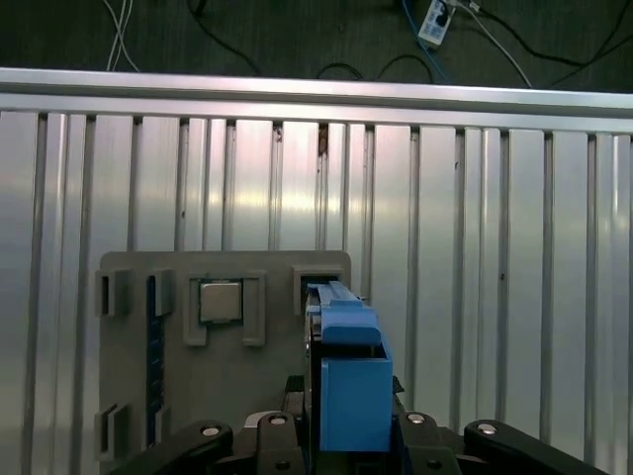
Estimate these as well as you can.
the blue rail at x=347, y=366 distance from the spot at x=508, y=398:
0.29 m
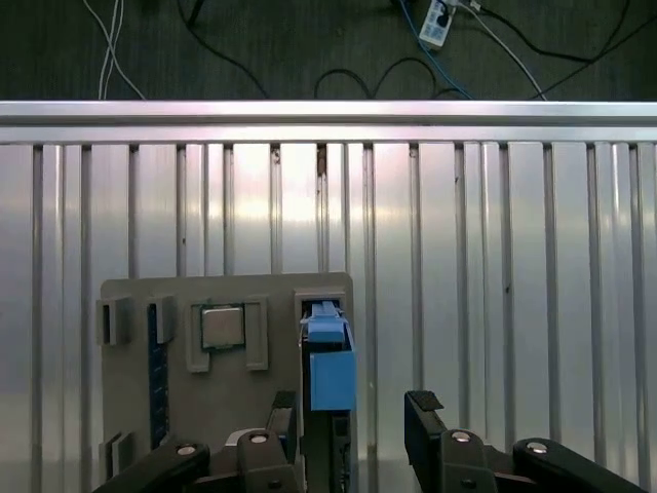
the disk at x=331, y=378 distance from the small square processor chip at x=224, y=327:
0.16 m
